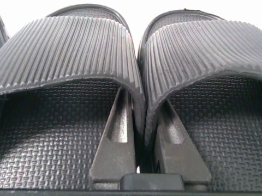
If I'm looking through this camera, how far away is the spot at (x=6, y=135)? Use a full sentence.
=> The distance from the camera to the spot at (x=6, y=135) comes out to 4.0 inches.
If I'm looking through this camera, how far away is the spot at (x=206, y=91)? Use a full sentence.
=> The distance from the camera to the spot at (x=206, y=91) comes out to 4.4 inches.
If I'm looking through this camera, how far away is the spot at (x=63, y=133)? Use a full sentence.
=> The distance from the camera to the spot at (x=63, y=133) comes out to 4.1 inches.
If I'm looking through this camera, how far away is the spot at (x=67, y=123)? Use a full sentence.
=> The distance from the camera to the spot at (x=67, y=123) comes out to 4.2 inches.
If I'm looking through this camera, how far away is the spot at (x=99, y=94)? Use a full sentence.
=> The distance from the camera to the spot at (x=99, y=94) comes out to 4.5 inches.
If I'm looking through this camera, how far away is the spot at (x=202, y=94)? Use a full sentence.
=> The distance from the camera to the spot at (x=202, y=94) comes out to 4.4 inches.
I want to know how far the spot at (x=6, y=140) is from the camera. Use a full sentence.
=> In camera coordinates, the spot at (x=6, y=140) has a depth of 4.0 inches.
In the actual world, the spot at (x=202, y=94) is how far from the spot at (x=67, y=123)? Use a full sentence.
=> Going straight from the spot at (x=202, y=94) to the spot at (x=67, y=123) covers 3.4 inches.
